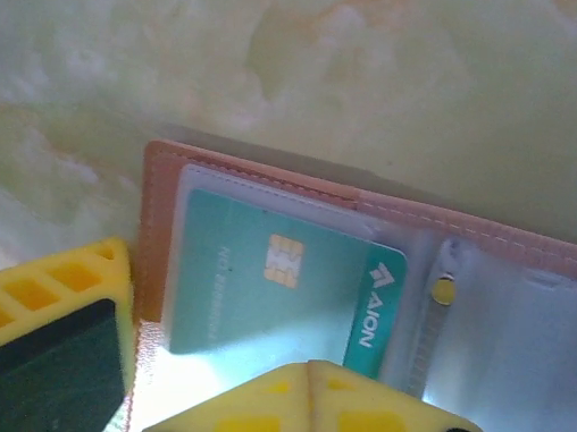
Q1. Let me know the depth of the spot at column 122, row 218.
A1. From the viewpoint of this photo, the spot at column 122, row 218 is 13 cm away.

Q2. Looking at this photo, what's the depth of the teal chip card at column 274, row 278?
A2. The estimated depth of the teal chip card at column 274, row 278 from the camera is 10 cm.

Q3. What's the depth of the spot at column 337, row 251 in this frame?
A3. The spot at column 337, row 251 has a depth from the camera of 10 cm.

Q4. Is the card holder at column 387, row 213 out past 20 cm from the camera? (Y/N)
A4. N

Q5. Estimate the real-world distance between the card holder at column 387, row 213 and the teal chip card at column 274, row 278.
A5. As the crow flies, the card holder at column 387, row 213 to the teal chip card at column 274, row 278 is 3 cm.

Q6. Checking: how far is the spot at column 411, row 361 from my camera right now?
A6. In this image, the depth of the spot at column 411, row 361 is roughly 9 cm.

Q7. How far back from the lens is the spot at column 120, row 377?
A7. The estimated depth of the spot at column 120, row 377 from the camera is 11 cm.

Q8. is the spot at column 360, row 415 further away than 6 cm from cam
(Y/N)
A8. Y

